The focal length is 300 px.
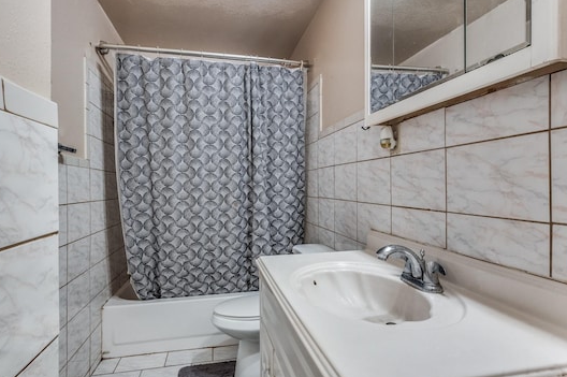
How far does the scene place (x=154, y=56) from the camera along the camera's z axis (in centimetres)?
202

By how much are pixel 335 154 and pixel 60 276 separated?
145 centimetres

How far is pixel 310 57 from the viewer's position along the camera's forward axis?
84.8 inches

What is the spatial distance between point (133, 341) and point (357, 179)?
64.9 inches

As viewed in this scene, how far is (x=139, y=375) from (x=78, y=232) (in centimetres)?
85

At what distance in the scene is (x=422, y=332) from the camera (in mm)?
569

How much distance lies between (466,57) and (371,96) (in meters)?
0.43

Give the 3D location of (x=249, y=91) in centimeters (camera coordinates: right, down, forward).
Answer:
(-23, -65, 204)

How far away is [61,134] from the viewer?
1.40 meters

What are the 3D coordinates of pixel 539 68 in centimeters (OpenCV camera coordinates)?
(50, -23, 60)

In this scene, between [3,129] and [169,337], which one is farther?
[169,337]

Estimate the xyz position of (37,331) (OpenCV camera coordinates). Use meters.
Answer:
(-0.37, 0.21, 0.44)

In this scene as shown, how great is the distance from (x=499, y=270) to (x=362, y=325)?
40 cm

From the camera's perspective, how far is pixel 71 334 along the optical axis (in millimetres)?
1408

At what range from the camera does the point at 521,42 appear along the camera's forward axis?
644 mm

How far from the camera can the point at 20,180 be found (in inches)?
16.0

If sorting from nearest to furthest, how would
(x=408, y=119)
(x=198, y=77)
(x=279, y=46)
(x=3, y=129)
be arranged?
(x=3, y=129)
(x=408, y=119)
(x=198, y=77)
(x=279, y=46)

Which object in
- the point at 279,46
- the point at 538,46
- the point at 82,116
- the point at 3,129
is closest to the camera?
the point at 3,129

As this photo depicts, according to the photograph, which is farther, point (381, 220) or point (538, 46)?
point (381, 220)

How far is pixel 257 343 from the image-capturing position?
1.61 metres

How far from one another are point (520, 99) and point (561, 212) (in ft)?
0.85

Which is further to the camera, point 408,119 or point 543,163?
point 408,119

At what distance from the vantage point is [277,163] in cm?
209
